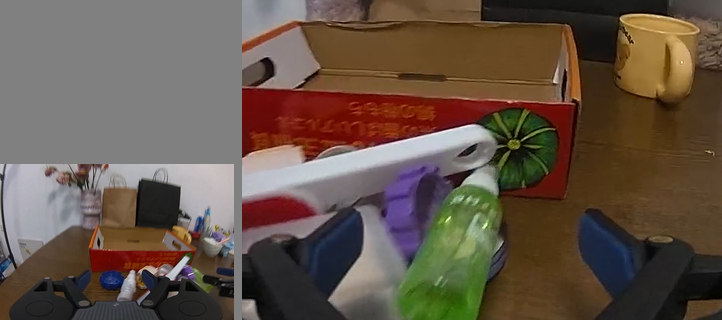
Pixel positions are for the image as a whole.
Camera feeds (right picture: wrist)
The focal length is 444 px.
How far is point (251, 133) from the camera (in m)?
0.315
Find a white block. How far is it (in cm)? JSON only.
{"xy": [370, 283], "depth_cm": 17.4}
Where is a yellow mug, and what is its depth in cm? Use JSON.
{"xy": [656, 54], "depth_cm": 43.7}
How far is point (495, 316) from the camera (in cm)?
20.1
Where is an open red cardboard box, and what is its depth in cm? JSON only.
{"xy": [376, 123], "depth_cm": 29.0}
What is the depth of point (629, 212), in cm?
27.5
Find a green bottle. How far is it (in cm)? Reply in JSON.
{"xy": [454, 260], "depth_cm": 17.2}
